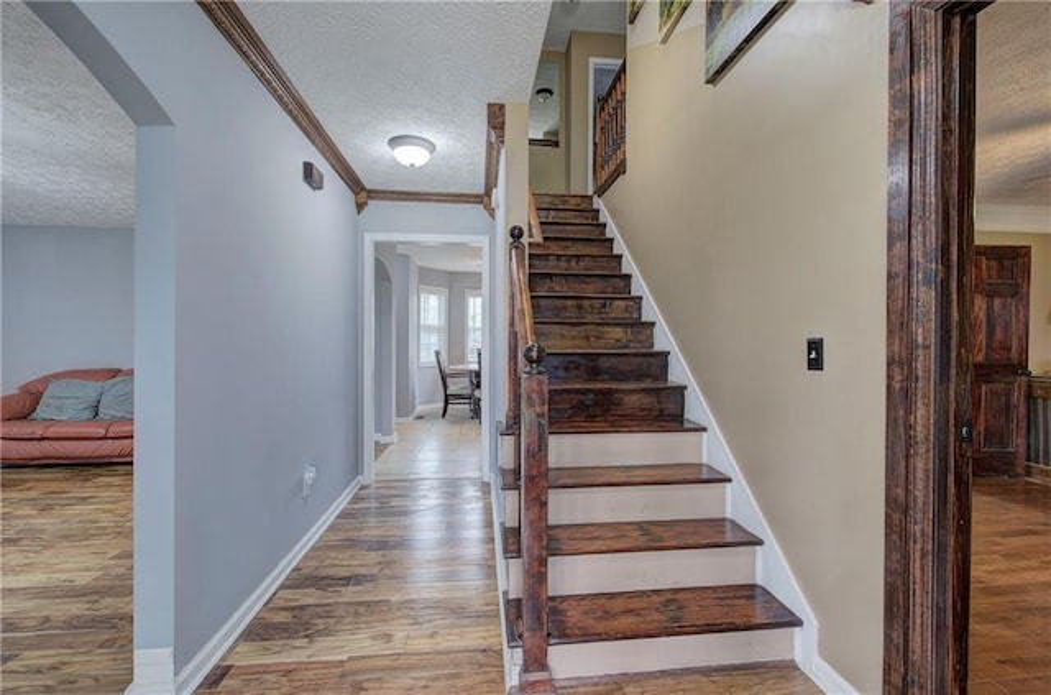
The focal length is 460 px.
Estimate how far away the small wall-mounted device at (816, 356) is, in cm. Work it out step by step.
Endpoints: (815, 337), (815, 371)
Physical span ~ 11.3 cm
Span in pixels = 371 - 337 = 34 px
Distance = focal length * physical span / span in pixels = 460 * 11.3 / 34 = 152.9 cm
